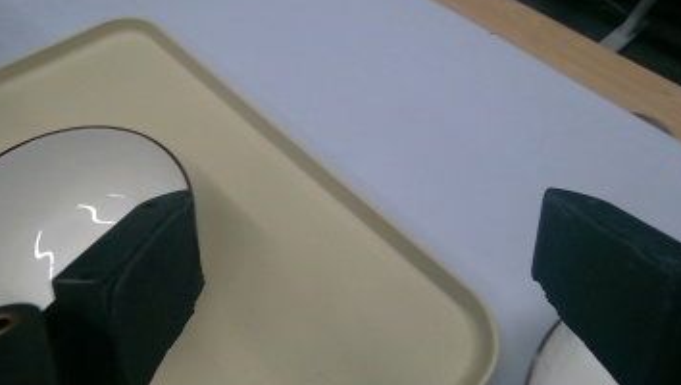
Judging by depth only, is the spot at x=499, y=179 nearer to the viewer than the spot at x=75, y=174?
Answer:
No
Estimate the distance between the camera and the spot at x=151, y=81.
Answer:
It's 319 mm away.
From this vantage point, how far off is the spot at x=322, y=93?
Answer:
328 mm from the camera.
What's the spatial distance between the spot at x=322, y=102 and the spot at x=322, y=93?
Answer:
My estimate is 11 mm.
